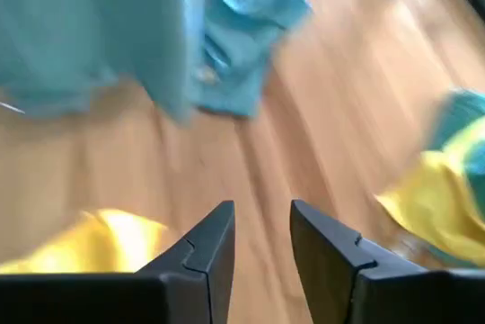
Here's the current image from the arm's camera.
Query: Which side of the fingers is the small yellow cloth at (429, 202) on, and how far over?
Result: Right 19.4 cm
Query: In the approach direction, what's the distance between the fingertips and the small yellow cloth at (429, 202)?
Result: ~18.0 cm
